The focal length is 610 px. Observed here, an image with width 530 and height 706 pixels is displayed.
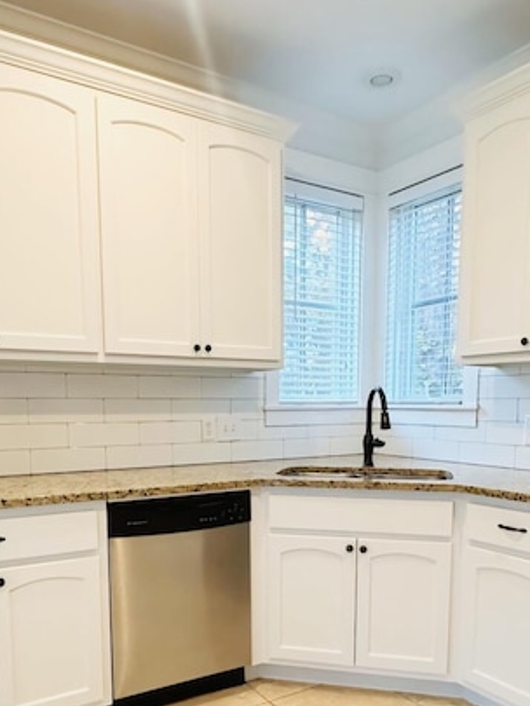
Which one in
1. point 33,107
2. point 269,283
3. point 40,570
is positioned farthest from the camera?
point 269,283

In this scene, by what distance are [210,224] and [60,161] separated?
2.02 ft

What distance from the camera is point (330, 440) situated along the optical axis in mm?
3325

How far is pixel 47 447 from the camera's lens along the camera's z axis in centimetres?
252

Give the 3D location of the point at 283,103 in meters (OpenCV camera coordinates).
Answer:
(0.09, -1.17, 3.29)

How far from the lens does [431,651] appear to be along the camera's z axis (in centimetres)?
222

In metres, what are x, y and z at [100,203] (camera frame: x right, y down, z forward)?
(-0.62, -0.53, 2.45)

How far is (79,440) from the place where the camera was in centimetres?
260

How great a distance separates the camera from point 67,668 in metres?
1.97

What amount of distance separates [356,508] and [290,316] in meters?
1.25

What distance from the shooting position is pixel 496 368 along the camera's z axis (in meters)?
2.82

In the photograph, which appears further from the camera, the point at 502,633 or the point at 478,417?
the point at 478,417

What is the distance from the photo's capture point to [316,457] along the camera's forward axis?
3.25 metres

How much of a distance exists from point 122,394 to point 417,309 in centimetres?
161

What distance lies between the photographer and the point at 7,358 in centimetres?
223

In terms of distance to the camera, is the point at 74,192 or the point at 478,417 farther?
the point at 478,417

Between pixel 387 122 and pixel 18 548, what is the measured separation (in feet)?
9.27

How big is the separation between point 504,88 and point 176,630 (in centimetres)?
242

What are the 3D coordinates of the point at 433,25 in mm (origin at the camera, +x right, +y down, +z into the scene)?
(658, -1229, 2669)

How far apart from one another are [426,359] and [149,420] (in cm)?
147

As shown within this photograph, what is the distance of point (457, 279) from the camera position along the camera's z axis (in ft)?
10.1

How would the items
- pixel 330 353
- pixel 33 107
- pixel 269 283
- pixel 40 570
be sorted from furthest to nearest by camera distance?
pixel 330 353 > pixel 269 283 > pixel 33 107 > pixel 40 570
